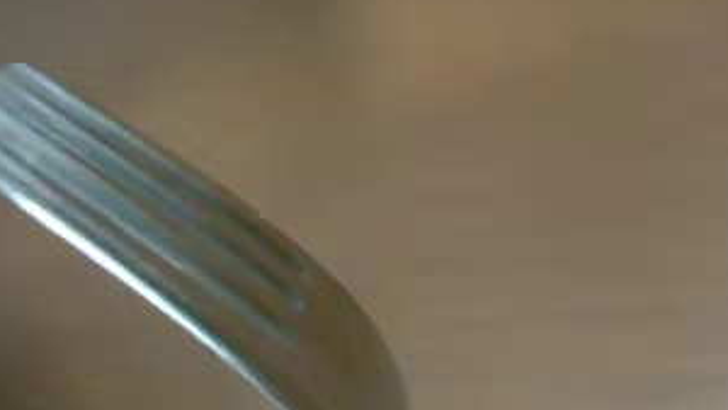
- How far is the spot at pixel (x=168, y=103) from me, looking through this camera? Answer in inches. Use a full sentence.
- Along the camera's viewing axis, the spot at pixel (x=168, y=103) is 8.9 inches out.
- Could you work out the distance between the spot at pixel (x=617, y=64) and the spot at pixel (x=493, y=333)? Answer in inches. Use a full sentence.
- The Euclidean distance from the spot at pixel (x=617, y=64) to the spot at pixel (x=493, y=333) measures 2.9 inches.
- The spot at pixel (x=556, y=340) is how far from the spot at pixel (x=168, y=103)? Answer in inches. Use a full sentence.
- The spot at pixel (x=168, y=103) and the spot at pixel (x=556, y=340) are 4.9 inches apart.
- What's the camera depth reading for the spot at pixel (x=617, y=64)? Answer in inches. Use a full sentence.
- The depth of the spot at pixel (x=617, y=64) is 7.1 inches.
- Give me the depth of the spot at pixel (x=590, y=289). Answer in inches. Use a full sentence.
- The spot at pixel (x=590, y=289) is at a depth of 7.4 inches.
- distance camera the spot at pixel (x=556, y=340)
Answer in inches. Use a full sentence.
- The camera is separated from the spot at pixel (x=556, y=340) by 7.6 inches.
- What distance is the spot at pixel (x=384, y=88) from the camera at? Answer in inches. Use a full sentence.
- Along the camera's viewing axis, the spot at pixel (x=384, y=88) is 8.0 inches out.
